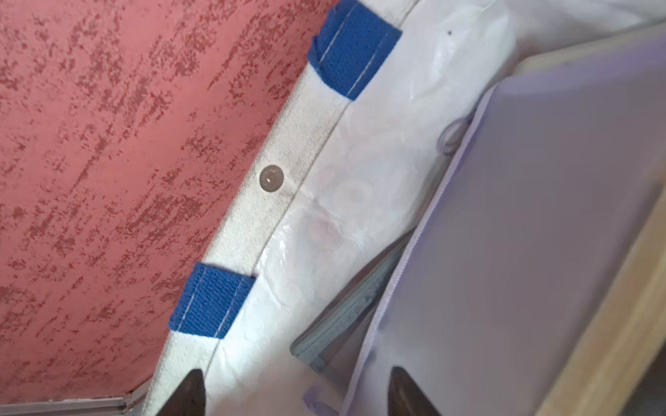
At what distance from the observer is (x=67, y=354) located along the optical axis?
44.6 centimetres

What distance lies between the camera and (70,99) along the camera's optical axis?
0.196 metres

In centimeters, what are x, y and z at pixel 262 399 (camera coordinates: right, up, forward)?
(-4.8, -11.8, 21.7)

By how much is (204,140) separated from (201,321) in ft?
0.471

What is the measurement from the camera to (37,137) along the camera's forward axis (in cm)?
20.4

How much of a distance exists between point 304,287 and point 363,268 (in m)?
0.050

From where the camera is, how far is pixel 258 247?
183mm

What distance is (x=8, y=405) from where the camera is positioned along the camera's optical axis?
50.6 centimetres

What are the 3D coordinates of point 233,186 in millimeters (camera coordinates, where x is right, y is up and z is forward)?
(-99, 20, 315)

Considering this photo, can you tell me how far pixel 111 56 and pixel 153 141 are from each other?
0.067 metres

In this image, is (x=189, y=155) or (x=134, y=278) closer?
(x=189, y=155)

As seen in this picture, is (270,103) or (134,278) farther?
(134,278)

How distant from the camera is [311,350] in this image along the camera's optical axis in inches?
8.63

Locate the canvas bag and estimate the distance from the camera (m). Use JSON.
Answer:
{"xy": [257, 224], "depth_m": 0.178}

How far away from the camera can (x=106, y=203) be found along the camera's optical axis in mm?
270

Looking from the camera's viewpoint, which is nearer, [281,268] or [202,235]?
[281,268]

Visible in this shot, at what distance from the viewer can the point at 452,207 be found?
198mm

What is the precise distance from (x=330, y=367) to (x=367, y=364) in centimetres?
3.0
